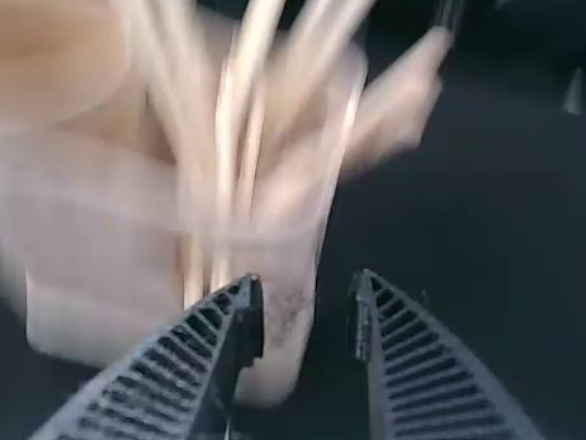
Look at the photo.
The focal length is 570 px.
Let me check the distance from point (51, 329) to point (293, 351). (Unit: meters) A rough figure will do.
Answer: Approx. 0.12 m.
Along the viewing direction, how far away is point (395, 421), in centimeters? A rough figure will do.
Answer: Approx. 9 cm.
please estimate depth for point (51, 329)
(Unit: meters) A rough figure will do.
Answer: Approx. 0.30 m.
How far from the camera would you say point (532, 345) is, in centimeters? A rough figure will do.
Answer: Approx. 30 cm.
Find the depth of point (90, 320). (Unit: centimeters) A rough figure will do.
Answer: Approx. 29 cm.
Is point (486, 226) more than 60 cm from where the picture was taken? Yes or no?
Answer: No.
